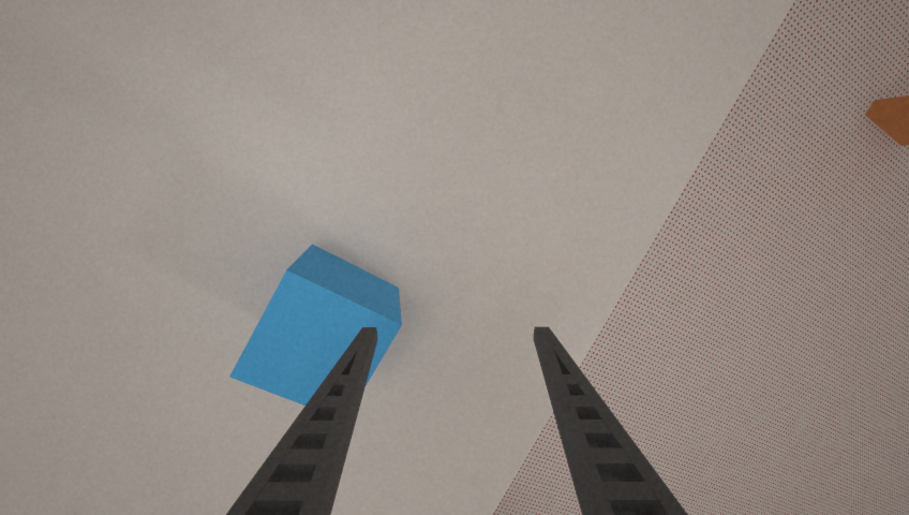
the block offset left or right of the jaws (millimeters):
left 49
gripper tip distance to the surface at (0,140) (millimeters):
186
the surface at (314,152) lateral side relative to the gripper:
left
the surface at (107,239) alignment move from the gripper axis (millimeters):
left 144 / up 10
